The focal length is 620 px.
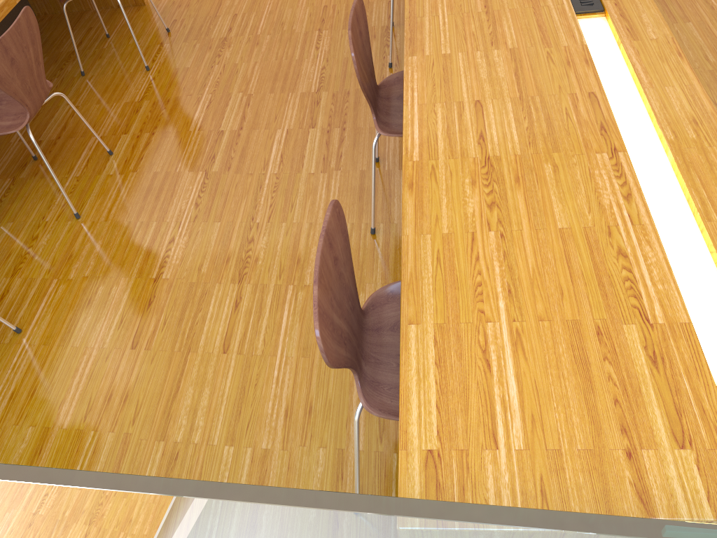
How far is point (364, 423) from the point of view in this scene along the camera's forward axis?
1722 mm

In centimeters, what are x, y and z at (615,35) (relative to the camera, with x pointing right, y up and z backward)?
(75, 68, -180)

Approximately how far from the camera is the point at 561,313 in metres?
1.16

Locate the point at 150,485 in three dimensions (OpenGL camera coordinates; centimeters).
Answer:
(-28, -29, -84)

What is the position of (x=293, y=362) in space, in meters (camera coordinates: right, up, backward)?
(-0.20, -0.28, -1.89)

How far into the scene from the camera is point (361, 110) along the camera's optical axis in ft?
9.03

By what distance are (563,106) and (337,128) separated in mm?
1270

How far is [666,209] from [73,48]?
3.34 m

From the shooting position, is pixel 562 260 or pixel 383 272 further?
pixel 383 272

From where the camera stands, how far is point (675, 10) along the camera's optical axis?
244 centimetres

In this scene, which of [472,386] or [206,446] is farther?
[206,446]

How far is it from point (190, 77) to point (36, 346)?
164 cm

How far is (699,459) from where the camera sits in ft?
3.10

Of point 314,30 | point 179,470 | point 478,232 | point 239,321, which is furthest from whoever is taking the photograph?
point 314,30

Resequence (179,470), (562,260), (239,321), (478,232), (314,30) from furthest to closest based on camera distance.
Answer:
(314,30) → (239,321) → (179,470) → (478,232) → (562,260)

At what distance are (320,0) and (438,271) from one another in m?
2.78

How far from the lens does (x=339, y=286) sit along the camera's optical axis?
1313 mm

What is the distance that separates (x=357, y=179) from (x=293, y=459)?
1.16m

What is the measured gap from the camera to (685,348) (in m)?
1.08

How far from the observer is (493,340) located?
113 centimetres

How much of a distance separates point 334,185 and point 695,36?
1.45 m

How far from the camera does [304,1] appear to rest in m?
3.56

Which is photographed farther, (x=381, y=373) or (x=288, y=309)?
(x=288, y=309)
